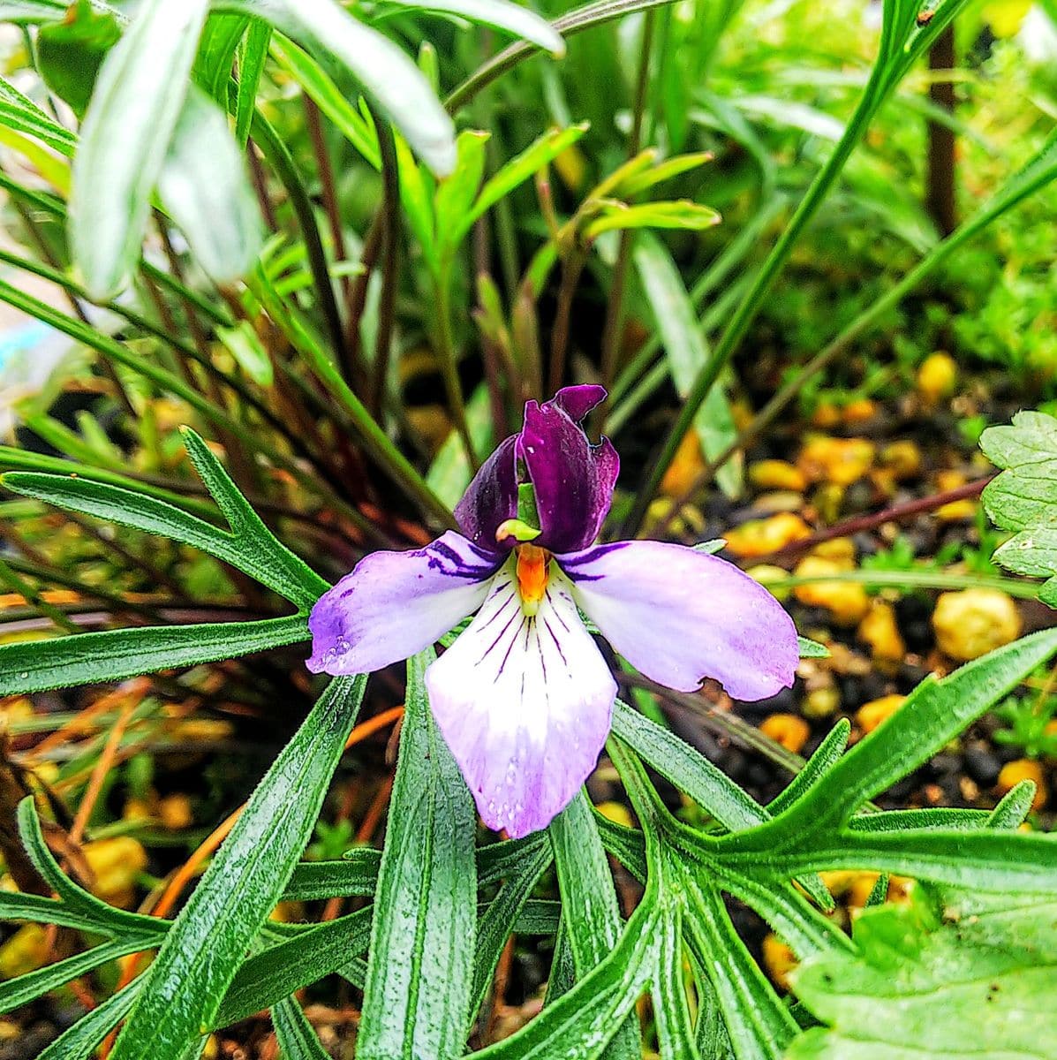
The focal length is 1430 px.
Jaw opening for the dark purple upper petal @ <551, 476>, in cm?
0.7

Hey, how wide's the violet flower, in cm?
2.4

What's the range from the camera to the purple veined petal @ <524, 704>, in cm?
7.4

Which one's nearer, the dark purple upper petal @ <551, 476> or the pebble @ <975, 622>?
dark purple upper petal

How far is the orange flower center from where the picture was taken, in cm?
8.0

